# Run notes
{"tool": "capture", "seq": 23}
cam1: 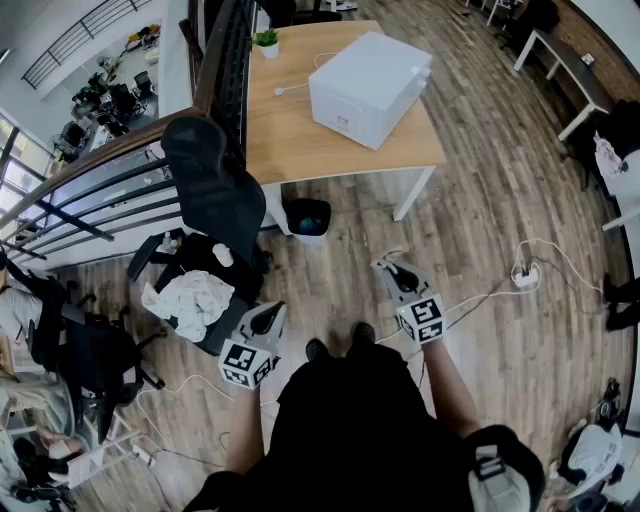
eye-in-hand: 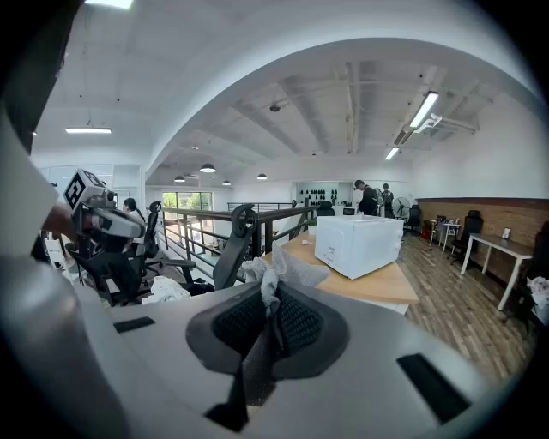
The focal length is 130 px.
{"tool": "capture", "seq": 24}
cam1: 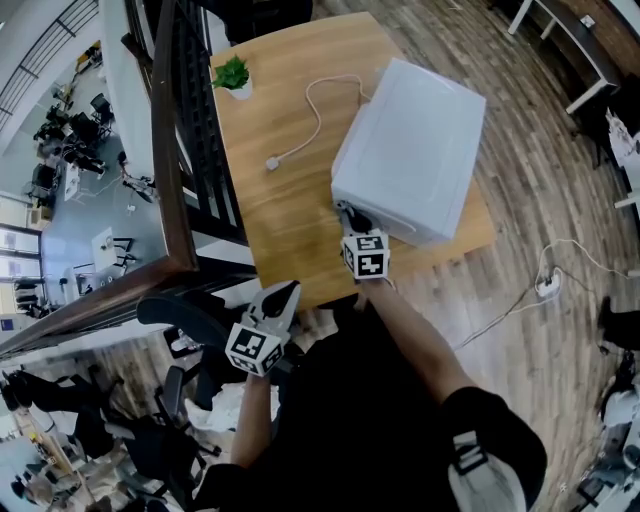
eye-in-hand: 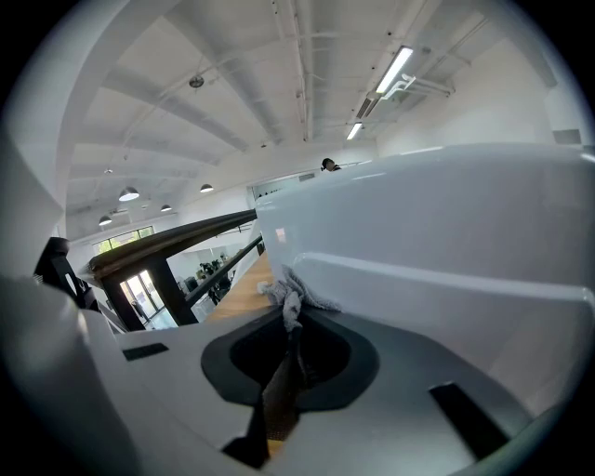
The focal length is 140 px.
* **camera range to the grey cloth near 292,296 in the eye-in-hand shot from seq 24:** 0.10 m
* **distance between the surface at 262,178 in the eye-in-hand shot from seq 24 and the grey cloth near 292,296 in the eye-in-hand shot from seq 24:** 6.44 m
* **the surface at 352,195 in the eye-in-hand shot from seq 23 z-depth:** 6.20 m
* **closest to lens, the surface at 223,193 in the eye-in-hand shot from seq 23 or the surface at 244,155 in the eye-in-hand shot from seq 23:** the surface at 244,155 in the eye-in-hand shot from seq 23
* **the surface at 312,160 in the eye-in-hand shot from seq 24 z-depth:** 5.60 m
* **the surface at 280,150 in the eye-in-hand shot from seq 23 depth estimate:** 6.01 m
